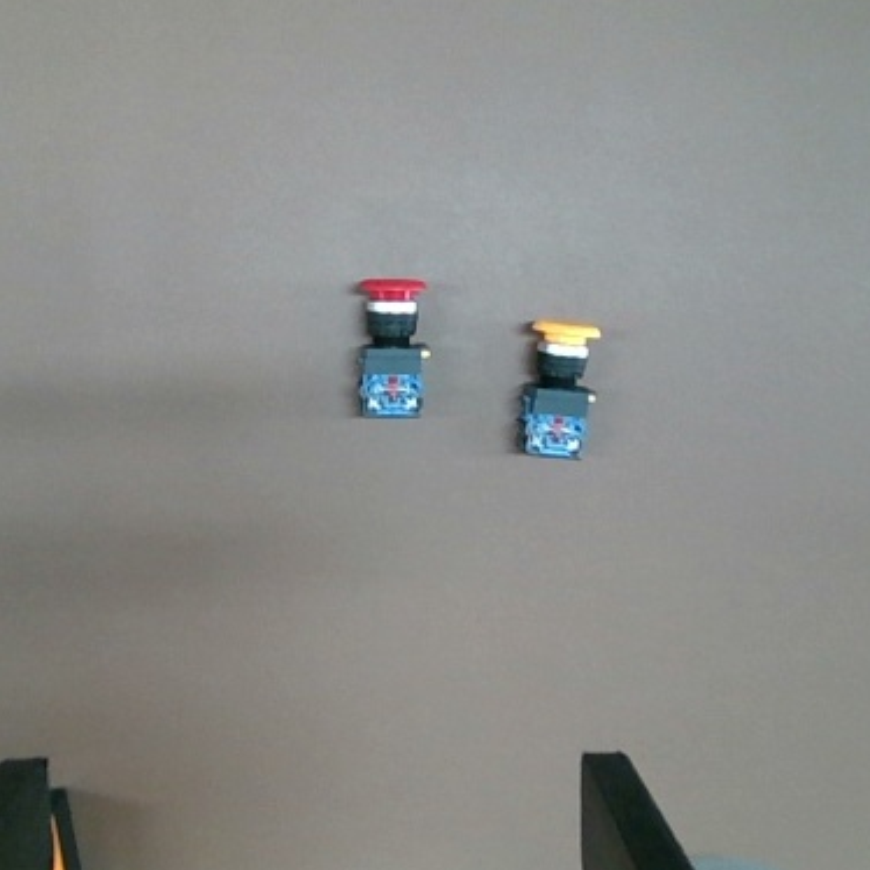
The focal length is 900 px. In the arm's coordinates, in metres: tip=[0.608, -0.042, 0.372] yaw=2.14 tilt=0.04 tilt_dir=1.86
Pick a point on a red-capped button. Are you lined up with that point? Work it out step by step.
Red-capped button: at (382, 287)
Spot straight below the gripper: (323, 462)
Gap right in the image ≈ 0.036 m
Gap up in the image ≈ 0.102 m
Image right, in the arm's axes = (cos(yaw), sin(yaw)) = (cos(2.14), sin(2.14)) = (-0.539, 0.842)
Image up, in the arm's axes = (-sin(yaw), cos(yaw)) = (-0.842, -0.539)
Move = gap right × image right + gap up × image up = 0.036 × (-0.539, 0.842) + 0.102 × (-0.842, -0.539) = (-0.105, -0.025) m
New position = tip + move = (0.608, -0.042) + (-0.105, -0.025) = (0.503, -0.067) m
Distance to move = √((-0.105)² + (-0.025)²) = 0.108 m
Lined up (within 0.02 m)? 0.108 ≥ 0.02, so no
